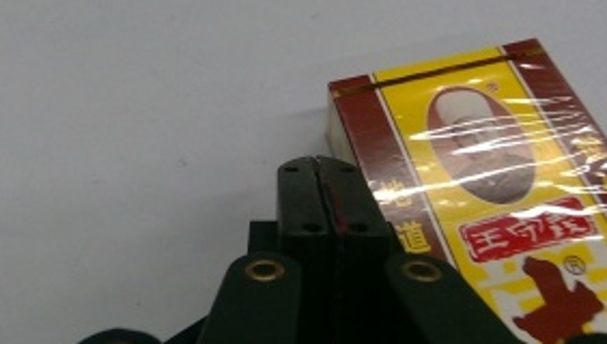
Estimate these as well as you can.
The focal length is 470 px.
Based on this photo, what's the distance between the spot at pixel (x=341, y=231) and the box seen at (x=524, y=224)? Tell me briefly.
Somewhere around 5.0 centimeters.
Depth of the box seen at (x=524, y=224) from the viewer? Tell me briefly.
10.5 centimeters from the camera.
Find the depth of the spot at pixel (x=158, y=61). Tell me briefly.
16.0 centimeters from the camera.
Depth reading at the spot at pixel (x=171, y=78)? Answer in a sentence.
I'd estimate 15.6 centimeters.
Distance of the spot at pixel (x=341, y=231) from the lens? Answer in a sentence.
It's roughly 7.7 centimeters from the lens.
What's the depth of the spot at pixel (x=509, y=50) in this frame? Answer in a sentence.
It's about 12.9 centimeters away.
